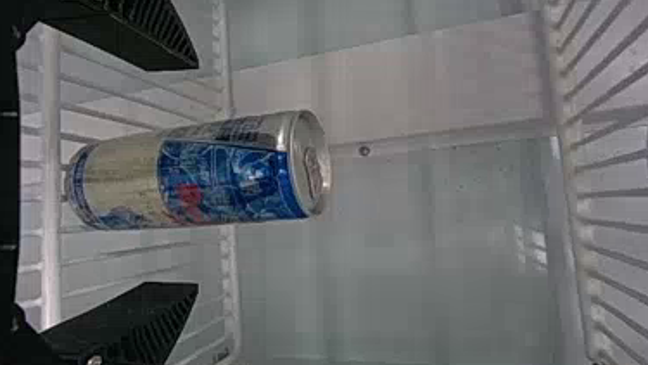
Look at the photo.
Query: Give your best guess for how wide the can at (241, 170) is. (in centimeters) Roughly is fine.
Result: 5 cm
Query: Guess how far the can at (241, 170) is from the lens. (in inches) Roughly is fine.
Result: 6 in
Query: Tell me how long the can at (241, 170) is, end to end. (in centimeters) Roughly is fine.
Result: 14 cm
